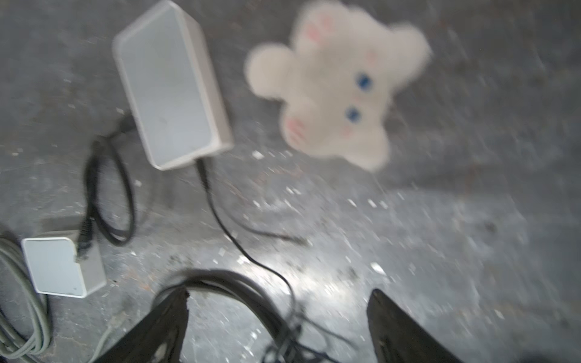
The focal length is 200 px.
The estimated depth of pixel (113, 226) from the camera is 23.1 cm.
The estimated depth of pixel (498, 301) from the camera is 13.2 cm.
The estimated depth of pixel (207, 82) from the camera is 15.3 cm.
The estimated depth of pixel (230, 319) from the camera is 20.1 cm.
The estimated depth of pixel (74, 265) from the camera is 22.8 cm.
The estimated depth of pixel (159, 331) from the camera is 7.0 cm.
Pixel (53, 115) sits 23.3 cm from the camera.
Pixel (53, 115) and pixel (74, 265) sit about 16.3 cm from each other.
